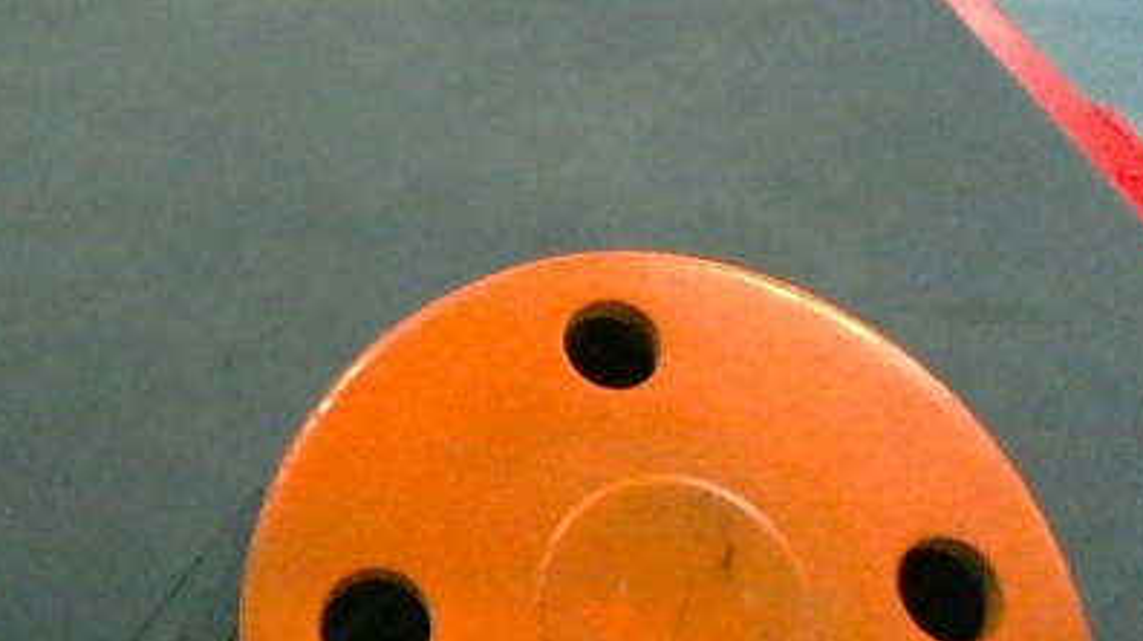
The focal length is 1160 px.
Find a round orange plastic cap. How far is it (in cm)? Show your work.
Pixel: (659, 610)
Edges: (246, 587), (1072, 587)
Size in the image = 1072 - 246 = 826 px
Real size: about 4.8 cm
Depth = focal length * real size / size in the image = 1160 * 4.8 / 826 = 6.7 cm
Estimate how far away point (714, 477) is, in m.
0.067
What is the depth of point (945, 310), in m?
0.475
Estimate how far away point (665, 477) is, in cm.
6.7
